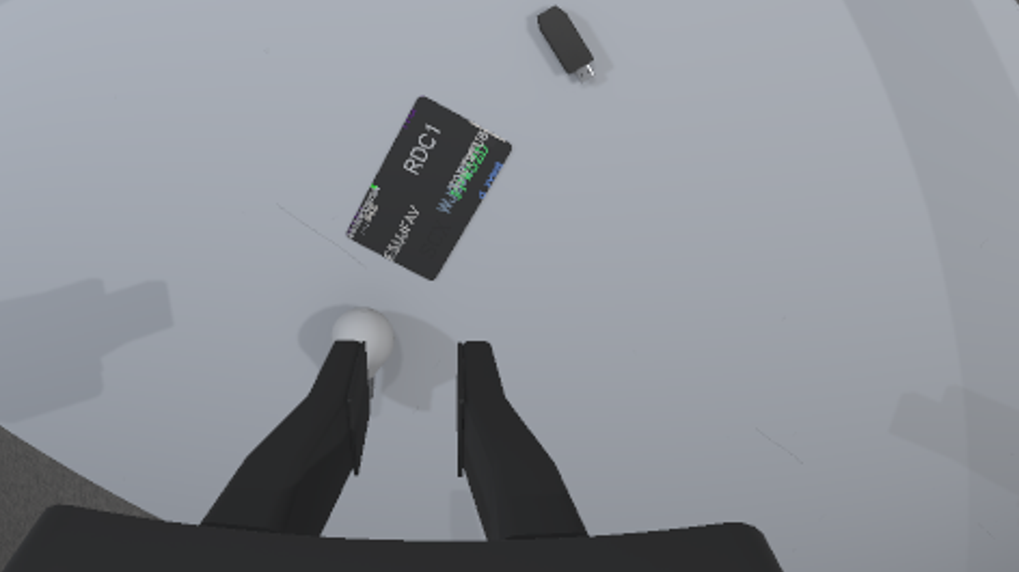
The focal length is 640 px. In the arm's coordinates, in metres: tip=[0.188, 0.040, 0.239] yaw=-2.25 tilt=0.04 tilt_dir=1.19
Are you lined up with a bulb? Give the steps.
Bulb: at (368, 331)
Spot straight below the gripper: (441, 205)
Gap right in the image ≈ -0.037 m
Gap up in the image ≈ -0.059 m
Image right, in the arm's axes = (cos(yaw), sin(yaw)) = (cos(-2.25), sin(-2.25)) = (-0.628, -0.778)
Image up, in the arm's axes = (-sin(yaw), cos(yaw)) = (0.778, -0.628)
Move = gap right * image right + gap up * image up = -0.037 * (-0.628, -0.778) + (-0.059) * (0.778, -0.628) = (-0.023, 0.066) m
New position = tip + move = (0.188, 0.040) + (-0.023, 0.066) = (0.165, 0.106) m
Distance to move = sqrt((-0.023)^2 + 0.066^2) = 0.070 m
Lined up (within 0.02 m)? 0.070 >= 0.02, so no
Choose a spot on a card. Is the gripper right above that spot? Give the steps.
Card: at (428, 188)
Spot straight below the gripper: (441, 205)
Gap right in the image ≈ -0.007 m
Gap up in the image ≈ 0.009 m
Image right, in the arm's axes = (cos(yaw), sin(yaw)) = (cos(-2.25), sin(-2.25)) = (-0.628, -0.778)
Image up, in the arm's axes = (-sin(yaw), cos(yaw)) = (0.778, -0.628)
Move = gap right * image right + gap up * image up = -0.007 * (-0.628, -0.778) + 0.009 * (0.778, -0.628) = (0.011, 0.000) m
New position = tip + move = (0.188, 0.040) + (0.011, 0.000) = (0.199, 0.040) m
Distance to move = sqrt(0.011^2 + 0.000^2) = 0.011 m
Lined up (within 0.02 m)? 0.011 < 0.02, so yes
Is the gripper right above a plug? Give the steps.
Plug: at (566, 42)
Spot straight below the gripper: (441, 205)
Gap right in the image ≈ 0.060 m
Gap up in the image ≈ 0.085 m
Image right, in the arm's axes = (cos(yaw), sin(yaw)) = (cos(-2.25), sin(-2.25)) = (-0.628, -0.778)
Image up, in the arm's axes = (-sin(yaw), cos(yaw)) = (0.778, -0.628)
Move = gap right * image right + gap up * image up = 0.060 * (-0.628, -0.778) + 0.085 * (0.778, -0.628) = (0.028, -0.100) m
New position = tip + move = (0.188, 0.040) + (0.028, -0.100) = (0.216, -0.060) m
Distance to move = sqrt(0.028^2 + (-0.100)^2) = 0.104 m
Lined up (within 0.02 m)? 0.104 >= 0.02, so no
